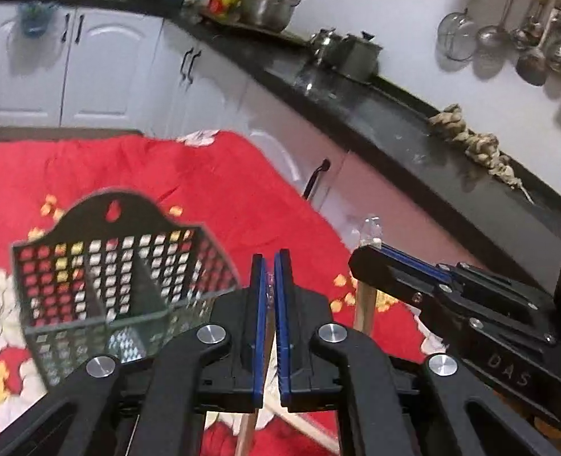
**Question:** From the camera, how far is point <407, 345> in m?
**Answer:** 0.444 m.

**Question:** Estimate the camera's range to point <238, 2>. Give it in m.
**Answer:** 1.535 m.

**Question:** Tell me how far it is between point <269, 245> and point <502, 218>. Give it in m.
**Answer:** 0.395 m.

**Question:** What depth does the camera see point <539, 118> at in m?
**Answer:** 0.761 m.

**Question:** how far away is point <502, 218> from the camera in this shot
Give it in m.
**Answer:** 0.514 m.

**Question:** Camera-to-point <340, 290> range in m?
**Answer:** 0.483 m.

